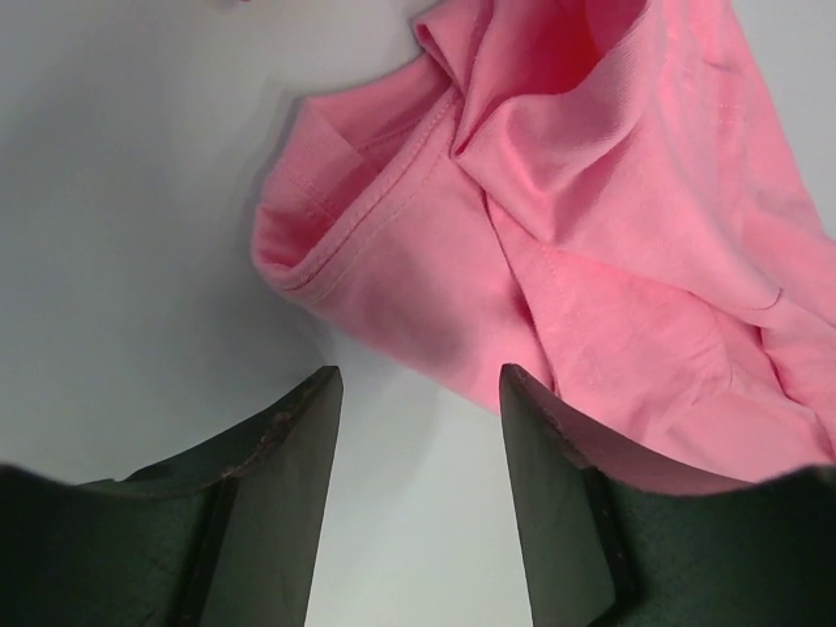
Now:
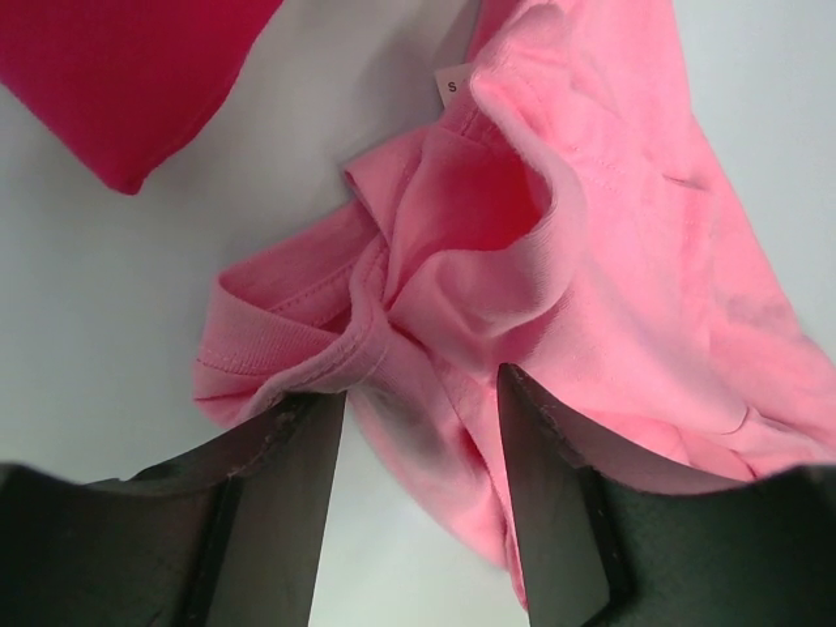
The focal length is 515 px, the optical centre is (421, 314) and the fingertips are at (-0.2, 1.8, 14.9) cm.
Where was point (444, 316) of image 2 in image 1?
[511, 170]
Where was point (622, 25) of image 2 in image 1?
out of view
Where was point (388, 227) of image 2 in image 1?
[464, 77]
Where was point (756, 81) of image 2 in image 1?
out of view
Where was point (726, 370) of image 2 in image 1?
[757, 259]
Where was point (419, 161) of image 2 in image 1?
[493, 11]
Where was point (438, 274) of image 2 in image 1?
[509, 123]
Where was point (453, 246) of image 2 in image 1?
[524, 92]
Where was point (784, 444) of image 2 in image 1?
[813, 329]
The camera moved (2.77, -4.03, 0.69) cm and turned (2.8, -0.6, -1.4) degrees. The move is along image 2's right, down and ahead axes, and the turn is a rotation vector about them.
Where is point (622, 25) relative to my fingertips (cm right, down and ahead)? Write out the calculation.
Match in image 1: out of view, so can't triangulate
Estimated depth ~ 16.9 cm
Right of the camera = (x - centre x) * depth / focal length = (622 - 421) * 16.9 / 515 = 6.6 cm
Down from the camera = (y - centre y) * depth / focal length = (25 - 314) * 16.9 / 515 = -9.5 cm
Offset = (right, down, depth) - fingertips = (6.6, -9.5, 16.9) - (-0.2, 1.8, 14.9) = (6.8, -11.3, 2.0) cm
Would the fingertips close on that exact spot? no
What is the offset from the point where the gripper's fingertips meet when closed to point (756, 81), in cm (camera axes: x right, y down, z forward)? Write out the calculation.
Match in image 1: out of view, so can't triangulate
Estimated depth ~ 24.4 cm
Right of the camera ~ 16.1 cm
Down from the camera ~ -11.2 cm
Offset = (right, down, depth) - fingertips = (16.1, -11.2, 24.4) - (-0.2, 1.8, 14.9) = (16.3, -13.0, 9.5) cm
Would the fingertips close on that exact spot? no
